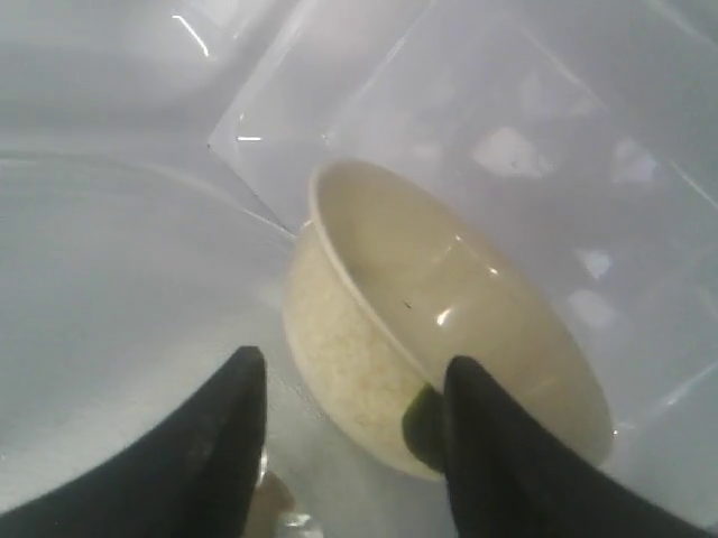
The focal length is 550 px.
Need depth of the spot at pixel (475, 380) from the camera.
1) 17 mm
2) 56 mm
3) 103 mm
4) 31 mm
3
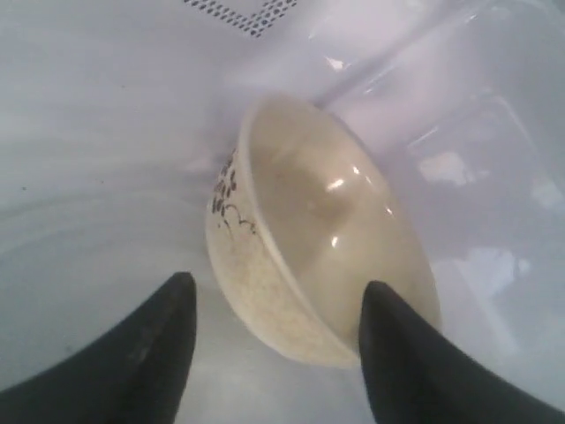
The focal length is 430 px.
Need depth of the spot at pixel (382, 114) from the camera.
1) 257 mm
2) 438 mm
1
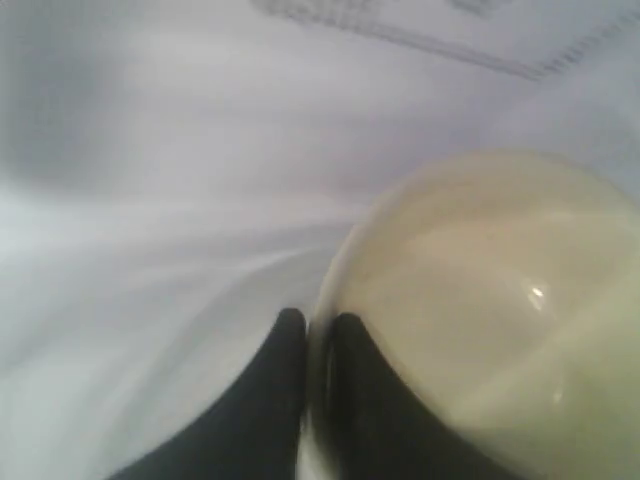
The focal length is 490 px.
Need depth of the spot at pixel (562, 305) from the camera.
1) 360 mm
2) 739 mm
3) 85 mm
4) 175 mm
4
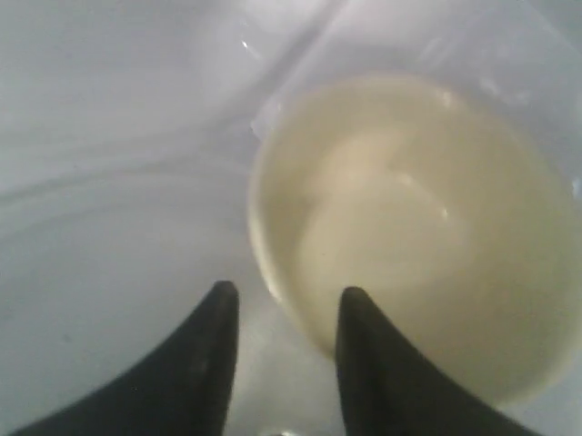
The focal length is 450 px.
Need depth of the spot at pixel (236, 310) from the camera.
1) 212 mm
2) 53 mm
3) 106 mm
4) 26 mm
3
